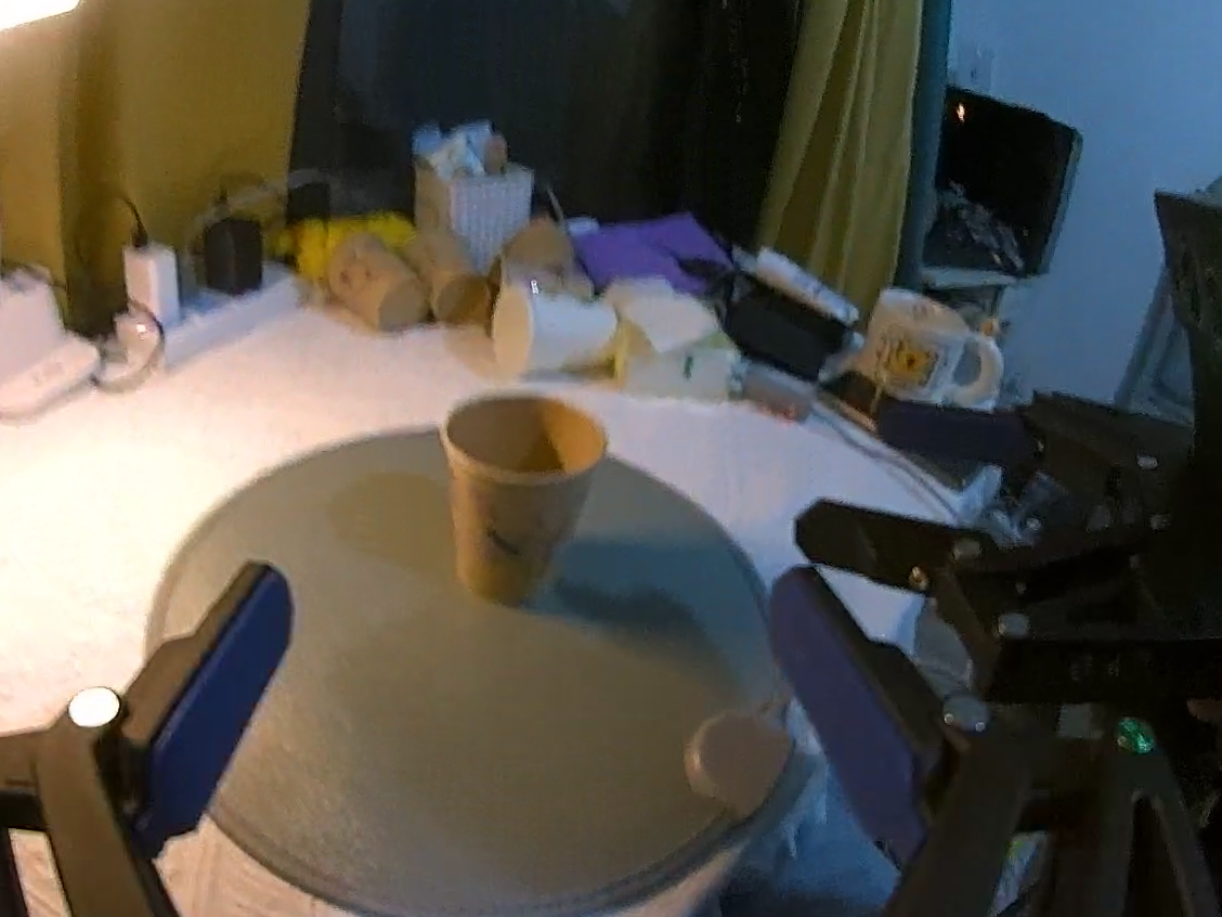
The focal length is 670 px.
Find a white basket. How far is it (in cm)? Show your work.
Position in the image: (483, 212)
Edges: (415, 218), (529, 218)
Span in pixels = 529 - 415 = 114 px
True span ~ 11.8 cm
Distance from the camera = focal length * true span / span in pixels = 670 * 11.8 / 114 = 69.4 cm
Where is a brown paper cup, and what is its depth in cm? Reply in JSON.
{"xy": [434, 256], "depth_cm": 58.7}
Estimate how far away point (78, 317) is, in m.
0.47
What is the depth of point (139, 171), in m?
0.46
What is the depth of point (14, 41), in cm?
30.9
